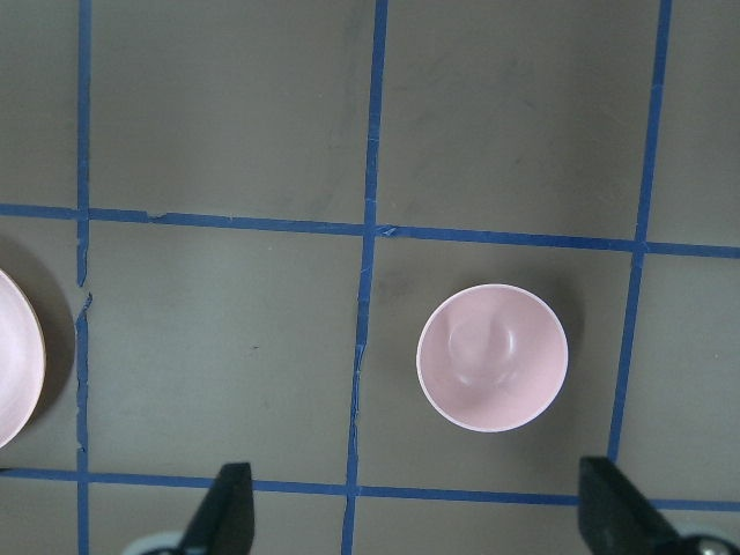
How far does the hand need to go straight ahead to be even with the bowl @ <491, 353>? 0.313 m
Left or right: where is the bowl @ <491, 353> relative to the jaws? Right
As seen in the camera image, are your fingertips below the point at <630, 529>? No
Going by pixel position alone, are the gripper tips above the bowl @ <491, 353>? No
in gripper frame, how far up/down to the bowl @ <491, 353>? Down 0.040 m
